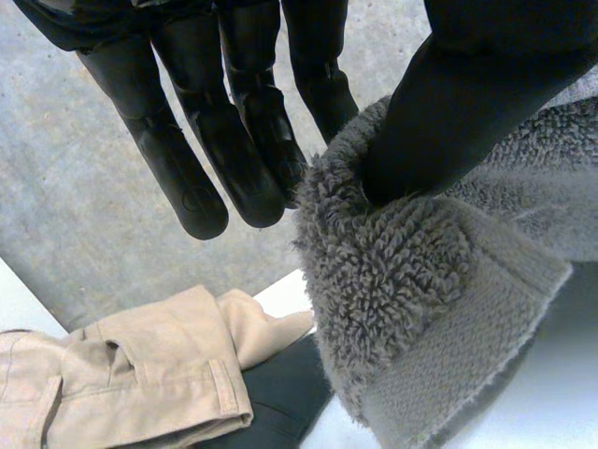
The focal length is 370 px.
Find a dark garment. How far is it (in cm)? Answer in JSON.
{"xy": [270, 402], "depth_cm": 31.4}
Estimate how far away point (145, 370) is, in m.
0.286
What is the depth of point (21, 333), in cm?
30.5
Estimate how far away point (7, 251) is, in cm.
56.3
